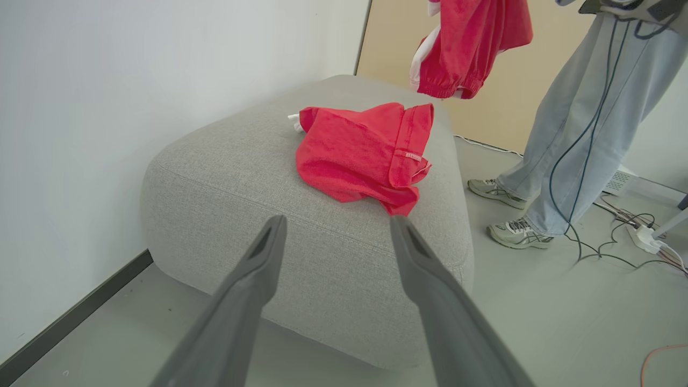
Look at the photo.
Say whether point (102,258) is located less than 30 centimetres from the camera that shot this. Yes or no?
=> No
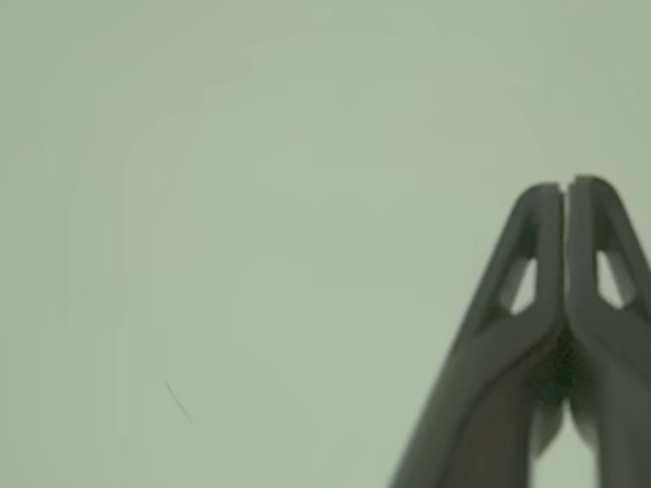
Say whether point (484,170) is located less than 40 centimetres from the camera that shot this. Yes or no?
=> No
